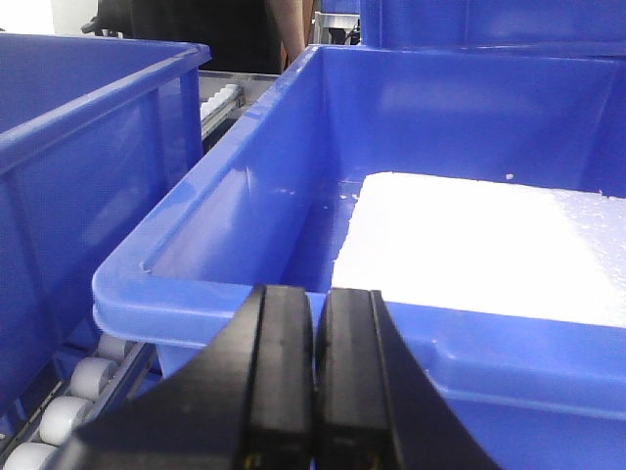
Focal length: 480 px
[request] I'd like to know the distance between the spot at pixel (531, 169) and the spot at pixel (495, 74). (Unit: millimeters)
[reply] 124 mm
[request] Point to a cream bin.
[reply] This image doesn't seem to have a cream bin in it.
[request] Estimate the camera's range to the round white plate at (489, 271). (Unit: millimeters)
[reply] I can't find the round white plate in this picture.
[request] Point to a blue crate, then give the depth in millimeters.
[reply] (294, 236), 473 mm
